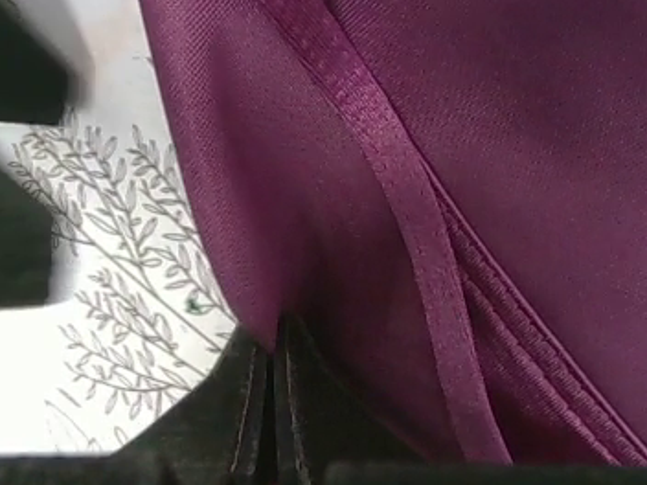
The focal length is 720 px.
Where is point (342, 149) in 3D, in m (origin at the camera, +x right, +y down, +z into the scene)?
(0.003, -0.017, 0.129)

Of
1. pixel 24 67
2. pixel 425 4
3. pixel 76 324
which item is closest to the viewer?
pixel 425 4

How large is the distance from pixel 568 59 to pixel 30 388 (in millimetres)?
161

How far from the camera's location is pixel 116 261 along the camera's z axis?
0.553 feet

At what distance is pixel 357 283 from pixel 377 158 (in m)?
0.025

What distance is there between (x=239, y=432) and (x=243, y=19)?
72 millimetres

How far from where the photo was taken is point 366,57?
123 mm

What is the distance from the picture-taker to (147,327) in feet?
0.562

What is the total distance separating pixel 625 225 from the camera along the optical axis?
4.69 inches

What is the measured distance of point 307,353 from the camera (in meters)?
0.118

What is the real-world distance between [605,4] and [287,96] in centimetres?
5.2

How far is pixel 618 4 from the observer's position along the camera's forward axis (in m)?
0.111

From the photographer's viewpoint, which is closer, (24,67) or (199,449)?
(199,449)

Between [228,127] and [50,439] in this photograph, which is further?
[50,439]

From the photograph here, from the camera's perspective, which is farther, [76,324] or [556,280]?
[76,324]

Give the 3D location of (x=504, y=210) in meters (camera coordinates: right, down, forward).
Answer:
(0.031, -0.005, 0.125)

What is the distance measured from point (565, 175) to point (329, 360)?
0.188 feet

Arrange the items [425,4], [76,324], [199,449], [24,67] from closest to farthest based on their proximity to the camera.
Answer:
[199,449]
[425,4]
[24,67]
[76,324]

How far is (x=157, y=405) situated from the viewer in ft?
0.583

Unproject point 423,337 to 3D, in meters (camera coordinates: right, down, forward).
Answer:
(0.019, 0.018, 0.137)

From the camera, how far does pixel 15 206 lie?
7.9 centimetres

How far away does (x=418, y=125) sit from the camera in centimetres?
12.6

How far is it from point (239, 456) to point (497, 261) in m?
0.067
